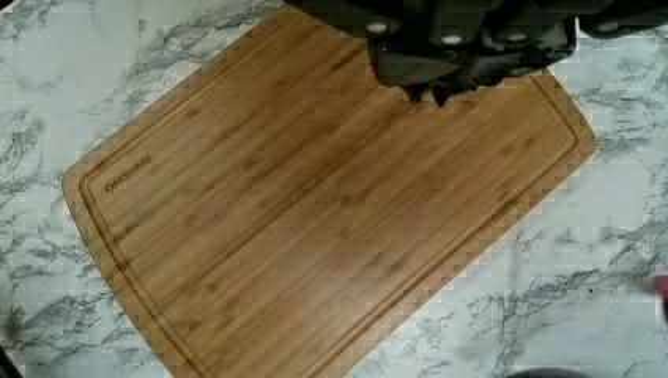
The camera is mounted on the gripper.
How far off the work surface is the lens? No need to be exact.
17 inches

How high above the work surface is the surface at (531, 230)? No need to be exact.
0 inches

